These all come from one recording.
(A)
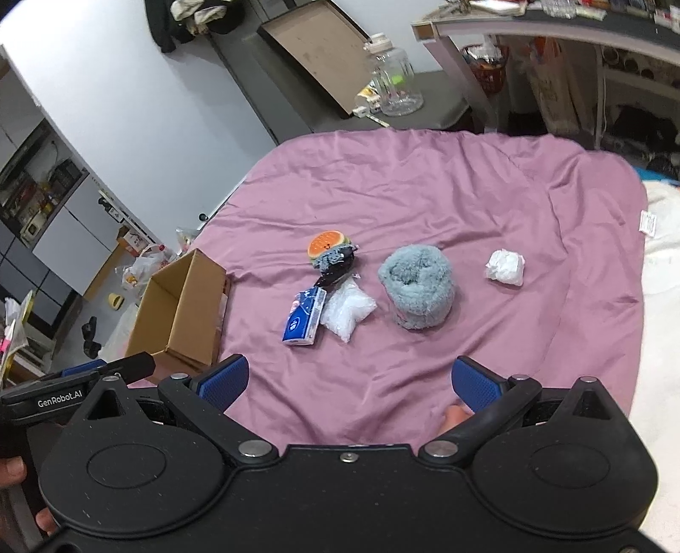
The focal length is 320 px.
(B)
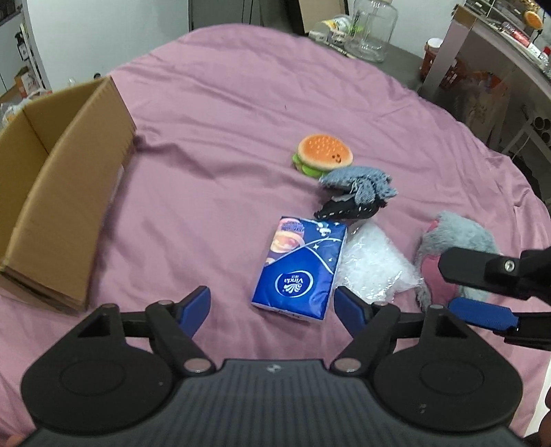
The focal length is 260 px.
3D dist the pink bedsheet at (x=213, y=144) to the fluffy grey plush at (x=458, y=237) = 245mm
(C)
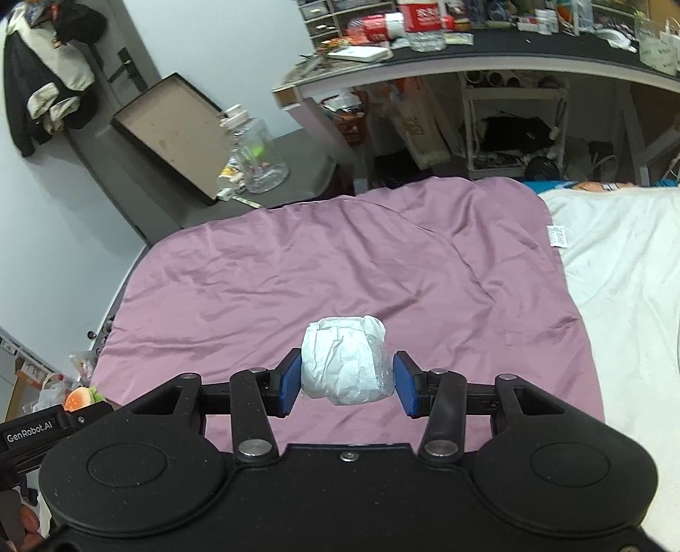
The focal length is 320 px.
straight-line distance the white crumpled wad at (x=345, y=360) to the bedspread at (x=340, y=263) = 334mm
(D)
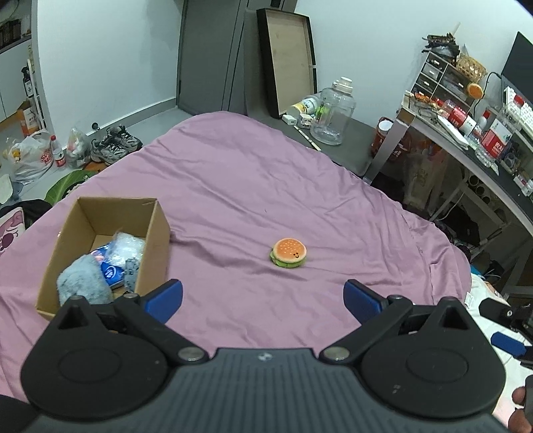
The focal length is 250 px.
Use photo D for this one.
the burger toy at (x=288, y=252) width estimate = 57mm
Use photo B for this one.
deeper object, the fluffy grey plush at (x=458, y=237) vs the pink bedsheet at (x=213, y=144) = The pink bedsheet
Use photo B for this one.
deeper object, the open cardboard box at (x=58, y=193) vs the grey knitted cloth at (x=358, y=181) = The grey knitted cloth
